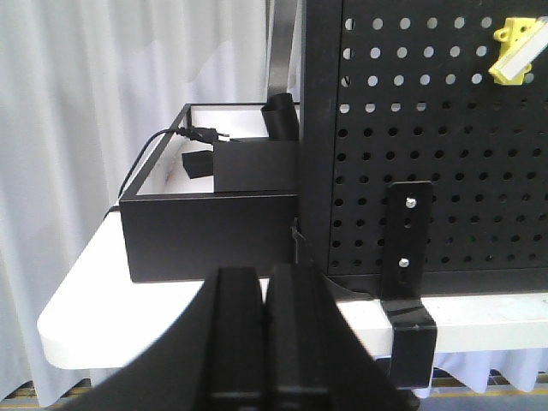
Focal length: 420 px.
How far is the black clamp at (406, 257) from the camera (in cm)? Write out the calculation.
Real size ≈ 14.7 cm
Endpoints: (404, 183), (411, 388)
Size in pixels = sqrt((411 - 404)^2 + (388 - 183)^2) = 205 px
Depth = focal length * real size / size in pixels = 420 * 14.7 / 205 = 30.1 cm
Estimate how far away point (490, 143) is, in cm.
27.4
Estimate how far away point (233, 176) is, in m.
0.324
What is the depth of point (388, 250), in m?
0.296
